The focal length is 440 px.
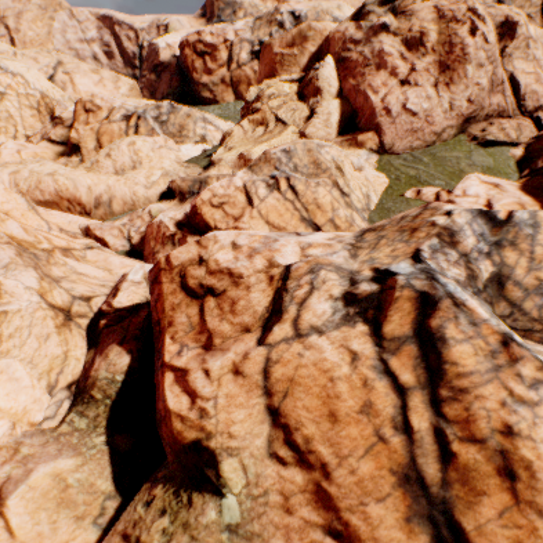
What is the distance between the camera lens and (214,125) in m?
39.1

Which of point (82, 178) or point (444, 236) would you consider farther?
point (82, 178)

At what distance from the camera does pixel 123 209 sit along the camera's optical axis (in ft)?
60.6

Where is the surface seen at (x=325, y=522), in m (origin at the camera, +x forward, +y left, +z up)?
(6.83, -0.85, -4.01)

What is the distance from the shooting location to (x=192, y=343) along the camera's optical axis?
8922 millimetres

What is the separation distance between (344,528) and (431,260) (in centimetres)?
472

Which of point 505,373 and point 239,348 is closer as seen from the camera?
point 505,373

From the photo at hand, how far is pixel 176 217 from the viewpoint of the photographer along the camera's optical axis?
623 inches

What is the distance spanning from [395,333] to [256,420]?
9.06ft

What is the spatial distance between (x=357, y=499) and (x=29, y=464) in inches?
256

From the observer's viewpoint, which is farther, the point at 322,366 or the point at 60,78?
the point at 60,78

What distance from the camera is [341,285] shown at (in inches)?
321

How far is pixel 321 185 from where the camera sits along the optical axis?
598 inches

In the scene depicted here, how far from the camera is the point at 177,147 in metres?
23.4

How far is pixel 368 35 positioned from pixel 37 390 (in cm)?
2040

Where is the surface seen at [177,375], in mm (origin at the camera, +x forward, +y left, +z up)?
(8336, 1823, -2010)

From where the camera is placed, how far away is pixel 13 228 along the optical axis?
13.5 metres

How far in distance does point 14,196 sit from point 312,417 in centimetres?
1467

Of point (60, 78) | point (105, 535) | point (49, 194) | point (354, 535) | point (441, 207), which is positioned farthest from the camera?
point (60, 78)

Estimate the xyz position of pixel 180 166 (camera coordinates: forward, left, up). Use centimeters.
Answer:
(2168, 447, 505)

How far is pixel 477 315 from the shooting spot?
7036 mm

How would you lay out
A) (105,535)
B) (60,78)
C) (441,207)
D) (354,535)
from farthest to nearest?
(60,78), (441,207), (105,535), (354,535)

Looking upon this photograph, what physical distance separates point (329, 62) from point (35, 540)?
21.9m
